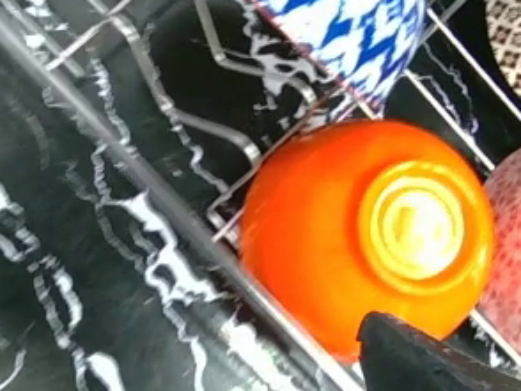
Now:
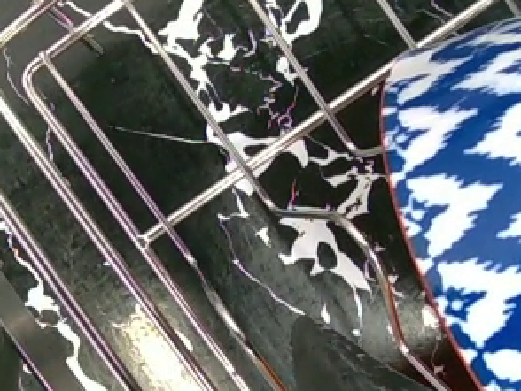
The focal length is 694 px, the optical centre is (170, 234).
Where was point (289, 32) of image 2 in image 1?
out of view
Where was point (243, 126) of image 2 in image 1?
[275, 51]
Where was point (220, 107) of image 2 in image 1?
[261, 37]
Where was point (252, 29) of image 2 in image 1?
out of view
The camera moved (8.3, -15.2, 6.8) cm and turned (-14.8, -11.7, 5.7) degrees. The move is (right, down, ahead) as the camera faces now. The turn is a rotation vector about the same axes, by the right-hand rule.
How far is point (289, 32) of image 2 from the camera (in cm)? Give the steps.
In image 1: out of view, so can't triangulate
Depth: about 22.9 cm
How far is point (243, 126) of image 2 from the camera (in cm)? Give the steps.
In image 1: (275, 51)
Lens distortion: small
Without the rotation = (275, 51) rotated by (14.8, 11.7, -5.7) degrees = (417, -197)
Parallax in y = -197 - 126 = -323 px
Pixels from centre = -197 - 234 = -431 px
Depth = (focal length * move down - pixels from centre * move ahead) / parallax = (694 * (-15.2) - (-431) * 6.8) / (-323) = (-10548.8 - (-2930.8)) / (-323) = -7618 / (-323) = 23.6 cm
